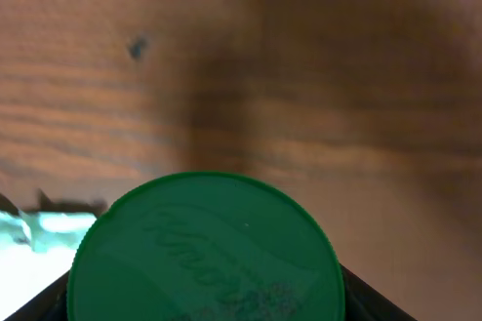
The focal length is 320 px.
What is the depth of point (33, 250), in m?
0.18
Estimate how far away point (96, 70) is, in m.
0.20
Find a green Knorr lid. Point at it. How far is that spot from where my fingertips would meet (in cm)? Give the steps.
Where the fingertips would meet: pixel (199, 290), depth ≈ 9.5 cm
Green Knorr lid: pixel (206, 272), depth ≈ 6.5 cm
Ahead = object depth − fingertip depth = 6.5 − 9.5 = -3.0 cm
Right of the fingertips ≈ 0.1 cm
Down from the fingertips ≈ -1.5 cm
Total distance = √(ahead² + right² + down²) = √((-3.0)² + 0.1² + (-1.5)²) = 3.4 cm
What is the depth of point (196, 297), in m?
0.06
